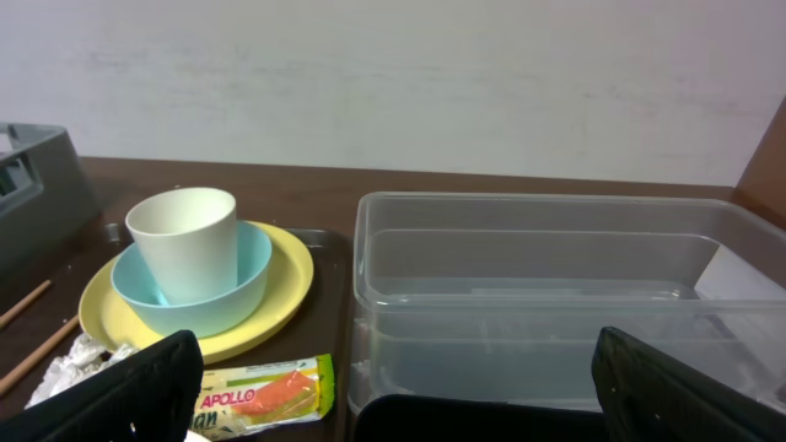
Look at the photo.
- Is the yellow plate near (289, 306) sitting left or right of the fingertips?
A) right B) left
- B
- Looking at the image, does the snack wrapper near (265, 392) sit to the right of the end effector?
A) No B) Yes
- A
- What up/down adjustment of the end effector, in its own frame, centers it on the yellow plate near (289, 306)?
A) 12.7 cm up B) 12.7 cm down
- B
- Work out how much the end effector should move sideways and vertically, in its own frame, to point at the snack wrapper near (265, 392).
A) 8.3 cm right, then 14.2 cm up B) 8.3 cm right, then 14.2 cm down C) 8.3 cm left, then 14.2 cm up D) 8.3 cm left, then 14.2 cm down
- D
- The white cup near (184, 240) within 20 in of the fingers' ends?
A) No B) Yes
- B
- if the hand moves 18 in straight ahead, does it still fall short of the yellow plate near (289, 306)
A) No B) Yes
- A
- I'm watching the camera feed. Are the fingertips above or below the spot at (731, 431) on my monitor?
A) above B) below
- A
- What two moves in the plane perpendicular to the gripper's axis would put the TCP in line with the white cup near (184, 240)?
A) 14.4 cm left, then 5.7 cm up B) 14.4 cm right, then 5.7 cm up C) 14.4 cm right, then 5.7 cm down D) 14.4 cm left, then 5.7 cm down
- D
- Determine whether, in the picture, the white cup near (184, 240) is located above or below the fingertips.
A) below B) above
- B
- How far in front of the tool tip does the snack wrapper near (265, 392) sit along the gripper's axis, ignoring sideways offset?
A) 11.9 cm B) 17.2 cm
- A
